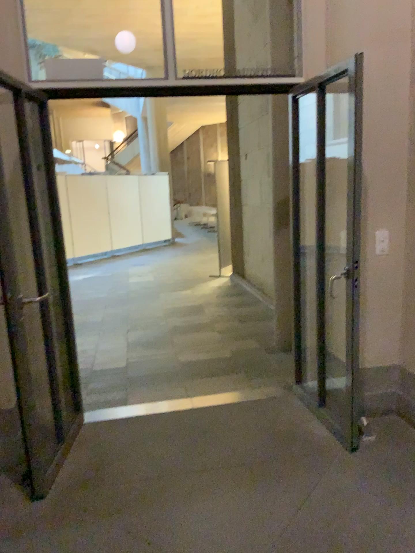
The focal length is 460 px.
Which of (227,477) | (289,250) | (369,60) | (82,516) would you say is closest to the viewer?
(82,516)

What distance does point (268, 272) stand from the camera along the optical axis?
4.84 m

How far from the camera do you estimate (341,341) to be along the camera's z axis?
9.80 ft

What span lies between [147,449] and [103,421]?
505 mm

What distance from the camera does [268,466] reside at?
100 inches

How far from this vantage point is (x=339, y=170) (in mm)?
2811

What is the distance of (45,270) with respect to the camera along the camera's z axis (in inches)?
116

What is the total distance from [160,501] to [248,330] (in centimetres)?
270

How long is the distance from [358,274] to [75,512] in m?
2.04

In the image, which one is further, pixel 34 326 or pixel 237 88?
pixel 237 88

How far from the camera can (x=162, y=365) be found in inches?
160

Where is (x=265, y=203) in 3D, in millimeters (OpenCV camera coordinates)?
(635, -722, 4926)

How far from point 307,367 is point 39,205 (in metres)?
2.20

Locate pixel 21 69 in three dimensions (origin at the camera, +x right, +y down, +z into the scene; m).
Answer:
(-1.14, -1.24, 2.84)

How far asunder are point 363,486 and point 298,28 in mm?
2919

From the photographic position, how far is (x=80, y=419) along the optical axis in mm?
3107

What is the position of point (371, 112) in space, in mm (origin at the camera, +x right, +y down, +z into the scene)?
(968, -927, 2695)

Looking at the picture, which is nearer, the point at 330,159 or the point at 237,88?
the point at 330,159

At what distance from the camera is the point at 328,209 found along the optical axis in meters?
2.92

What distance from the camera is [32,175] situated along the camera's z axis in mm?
2824

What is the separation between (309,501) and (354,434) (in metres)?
0.55

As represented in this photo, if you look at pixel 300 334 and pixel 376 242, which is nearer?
pixel 376 242

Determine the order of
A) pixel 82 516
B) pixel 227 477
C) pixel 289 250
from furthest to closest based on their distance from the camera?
pixel 289 250 → pixel 227 477 → pixel 82 516
